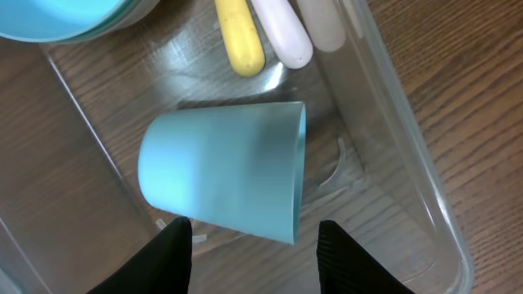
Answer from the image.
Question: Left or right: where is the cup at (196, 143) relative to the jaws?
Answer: From the hand's current position, the cup at (196, 143) is to the left.

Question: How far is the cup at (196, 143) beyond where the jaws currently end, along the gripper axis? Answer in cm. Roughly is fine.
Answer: In the pointing direction, the distance still to close between the jaws and the cup at (196, 143) is 6 centimetres.

